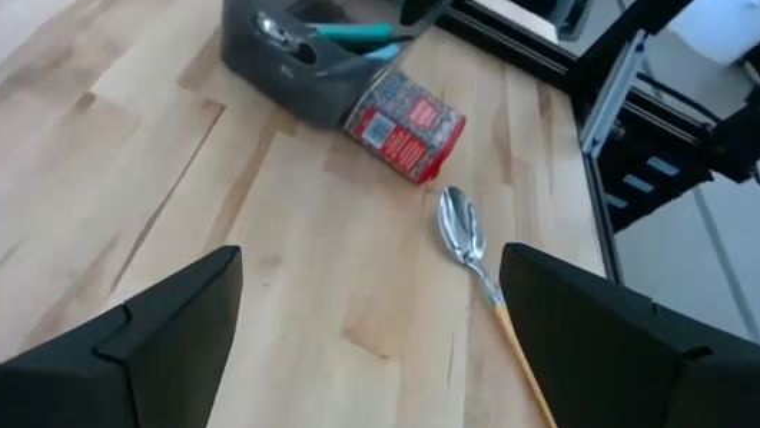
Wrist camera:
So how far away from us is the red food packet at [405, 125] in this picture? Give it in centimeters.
The camera is 36.3 cm from the red food packet at [405, 125].
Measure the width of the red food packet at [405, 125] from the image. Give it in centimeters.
I'd put it at 8.2 cm.
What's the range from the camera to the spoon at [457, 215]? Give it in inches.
Roughly 14.4 in from the viewpoint.
